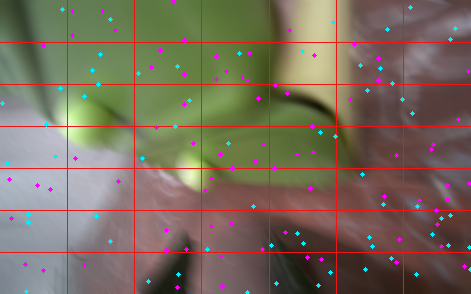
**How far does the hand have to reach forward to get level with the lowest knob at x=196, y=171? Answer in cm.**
Roughly 3.9 cm

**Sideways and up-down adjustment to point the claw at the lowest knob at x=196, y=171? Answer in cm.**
Left by 2.6 cm, up by 1.9 cm

